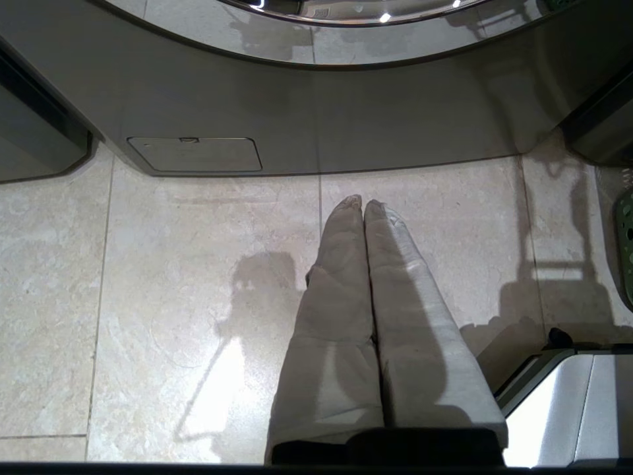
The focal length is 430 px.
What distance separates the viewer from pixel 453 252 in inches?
26.42

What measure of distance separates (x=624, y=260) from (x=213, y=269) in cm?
61.9

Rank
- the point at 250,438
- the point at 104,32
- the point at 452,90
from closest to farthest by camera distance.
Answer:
the point at 104,32, the point at 452,90, the point at 250,438

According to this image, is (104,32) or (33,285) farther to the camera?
(33,285)

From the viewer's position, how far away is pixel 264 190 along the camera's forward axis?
694mm

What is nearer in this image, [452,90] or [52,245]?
[452,90]

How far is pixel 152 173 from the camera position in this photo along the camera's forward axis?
2.206ft

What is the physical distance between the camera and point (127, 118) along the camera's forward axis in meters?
0.505

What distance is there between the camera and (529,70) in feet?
1.479

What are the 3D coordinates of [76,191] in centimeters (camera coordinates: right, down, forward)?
(-38.0, -7.3, 69.2)

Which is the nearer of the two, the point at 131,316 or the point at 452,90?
the point at 452,90

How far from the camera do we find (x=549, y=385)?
0.391 metres

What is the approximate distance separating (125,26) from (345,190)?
408 mm

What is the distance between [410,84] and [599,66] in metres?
0.211

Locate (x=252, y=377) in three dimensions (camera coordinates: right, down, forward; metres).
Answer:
(-0.093, 0.203, 0.629)

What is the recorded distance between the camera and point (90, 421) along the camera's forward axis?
2.025ft

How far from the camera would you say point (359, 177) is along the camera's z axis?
2.291ft

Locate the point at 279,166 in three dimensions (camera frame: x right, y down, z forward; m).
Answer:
(-0.054, -0.106, 0.646)

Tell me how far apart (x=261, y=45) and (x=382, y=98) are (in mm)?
156

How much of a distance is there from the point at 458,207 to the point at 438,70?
30.3 cm

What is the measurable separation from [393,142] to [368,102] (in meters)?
0.121

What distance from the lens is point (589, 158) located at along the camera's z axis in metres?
0.686

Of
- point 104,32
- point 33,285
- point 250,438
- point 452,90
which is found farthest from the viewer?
point 33,285
